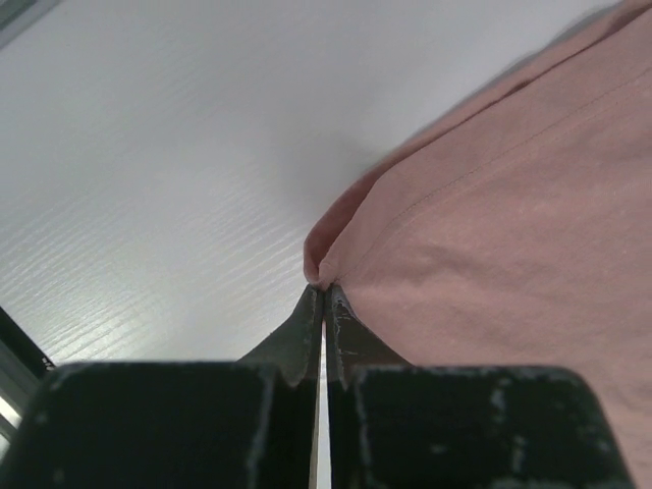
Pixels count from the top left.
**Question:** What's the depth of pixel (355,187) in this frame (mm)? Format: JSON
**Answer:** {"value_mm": 174}

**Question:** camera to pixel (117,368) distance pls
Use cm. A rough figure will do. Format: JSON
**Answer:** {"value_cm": 3}

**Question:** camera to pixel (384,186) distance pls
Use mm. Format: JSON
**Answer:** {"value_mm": 170}

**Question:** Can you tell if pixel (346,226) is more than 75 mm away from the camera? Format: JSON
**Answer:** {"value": true}

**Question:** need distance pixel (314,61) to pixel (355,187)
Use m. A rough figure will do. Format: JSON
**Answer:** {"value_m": 0.05}

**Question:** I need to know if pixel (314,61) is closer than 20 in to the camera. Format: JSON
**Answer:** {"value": true}

